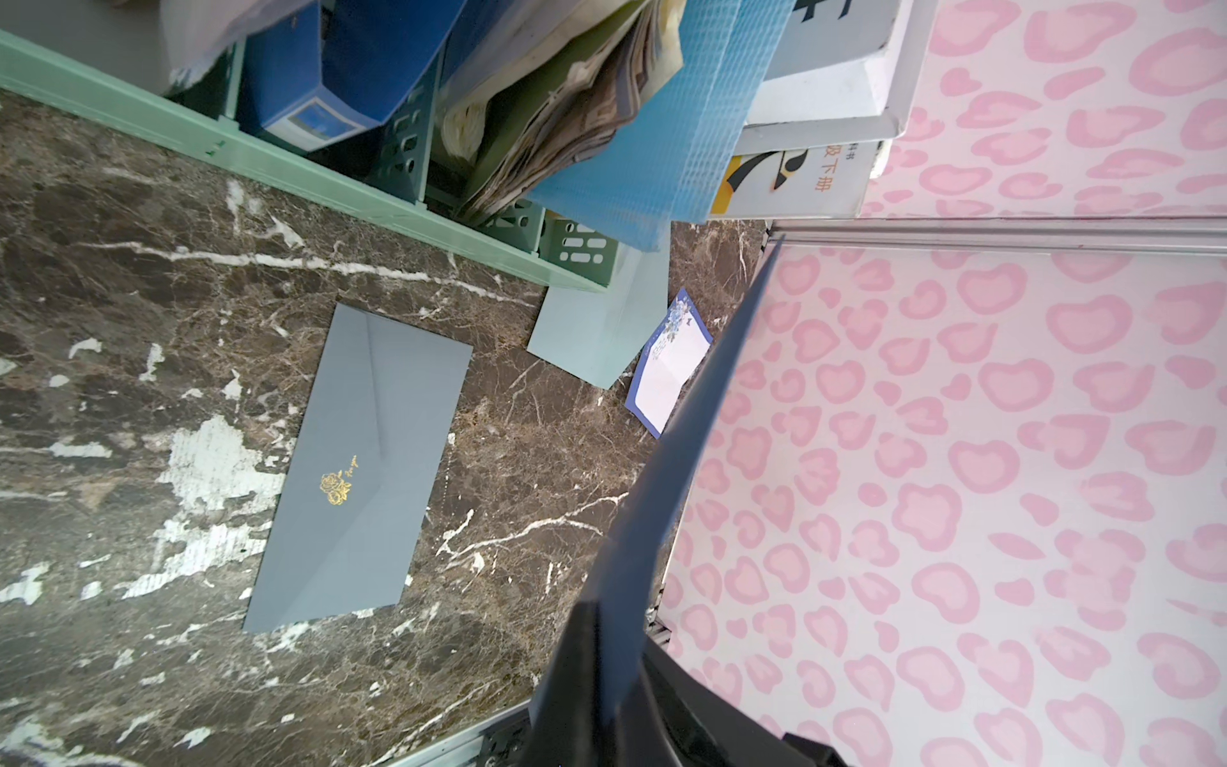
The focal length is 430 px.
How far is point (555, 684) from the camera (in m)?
0.07
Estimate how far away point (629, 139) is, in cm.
16.9
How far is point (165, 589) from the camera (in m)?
0.26
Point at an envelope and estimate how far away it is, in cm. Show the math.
Pixel: (385, 392)
Opposite edges: (320, 617), (405, 325)
Apparent size = √((405 − 320)² + (617 − 325)²) = 304 px
Physical size ≈ 21.9 cm
Distance = focal length × physical size / apparent size = 430 × 21.9 / 304 = 31.0 cm
